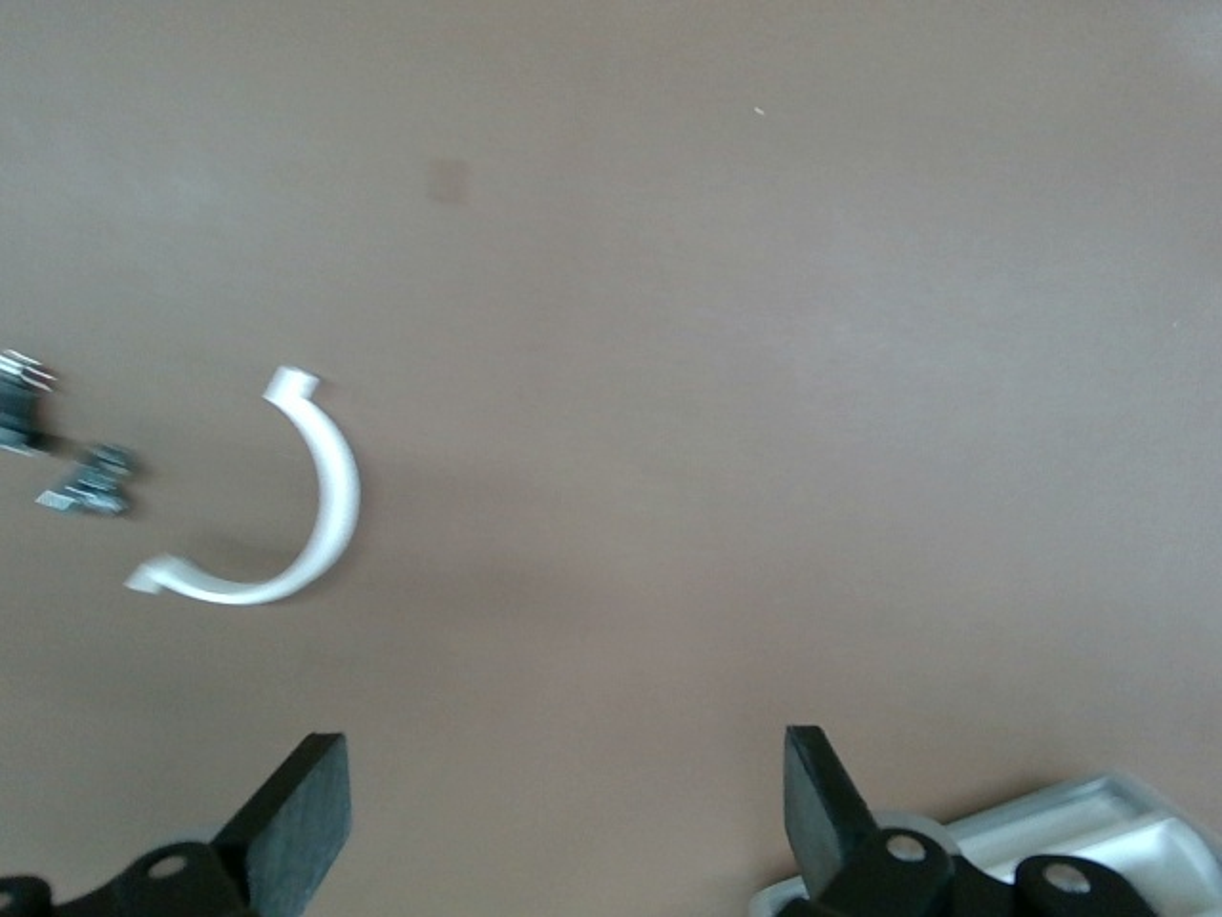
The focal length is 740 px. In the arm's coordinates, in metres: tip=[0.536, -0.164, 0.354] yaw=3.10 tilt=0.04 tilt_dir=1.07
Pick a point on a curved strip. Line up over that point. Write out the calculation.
Curved strip: pixel (338, 512)
Going straight down, the gripper lands at: (612, 489)
Error right in the image ≈ -0.195 m
Error up in the image ≈ -0.013 m
Image right, in the arm's axes = (cos(yaw), sin(yaw)) = (cos(3.10), sin(3.10)) = (-0.999, 0.042)
Image up, in the arm's axes = (-sin(yaw), cos(yaw)) = (-0.042, -0.999)
Move = error right × image right + error up × image up = -0.195 × (-0.999, 0.042) + (-0.013) × (-0.042, -0.999) = (0.195, 0.005) m
Goal = tip + move = (0.536, -0.164) + (0.195, 0.005) = (0.731, -0.159) m
Length of the move = √(0.195² + 0.005²) = 0.195 m
Lined up to begin with (within 0.02 m)? 0.195 ≥ 0.02, so no
